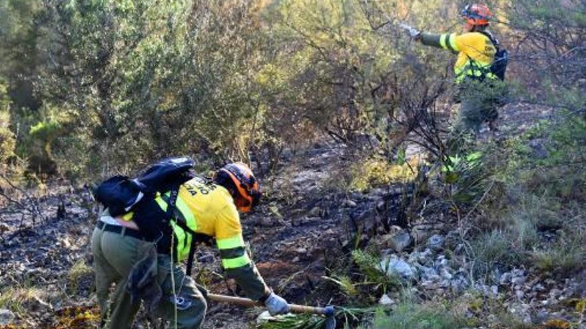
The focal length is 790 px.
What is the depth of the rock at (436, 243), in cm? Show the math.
Edge pixels: (438, 234), (432, 249)
Real span ≈ 14.0 cm
Span in the image = sqrt((438 - 432)^2 + (249 - 234)^2) = 16 px
Distance from the camera = focal length * real span / span in the image = 790 * 14.0 / 16 = 691.2 cm
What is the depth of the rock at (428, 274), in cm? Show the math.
Edge pixels: (419, 273), (439, 275)
Real span ≈ 15.2 cm
Span in the image = sqrt((439 - 419)^2 + (275 - 273)^2) = 20 px
Distance from the camera = focal length * real span / span in the image = 790 * 15.2 / 20 = 600.4 cm
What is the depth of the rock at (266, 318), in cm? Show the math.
Edge pixels: (257, 323), (273, 316)
Real span ≈ 13.5 cm
Span in the image = sqrt((273 - 257)^2 + (323 - 316)^2) = 17 px
Distance from the camera = focal length * real span / span in the image = 790 * 13.5 / 17 = 627.4 cm
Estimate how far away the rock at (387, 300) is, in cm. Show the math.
Edge pixels: (378, 301), (394, 301)
Real span ≈ 12.0 cm
Span in the image = 394 - 378 = 16 px
Distance from the camera = focal length * real span / span in the image = 790 * 12.0 / 16 = 592.5 cm
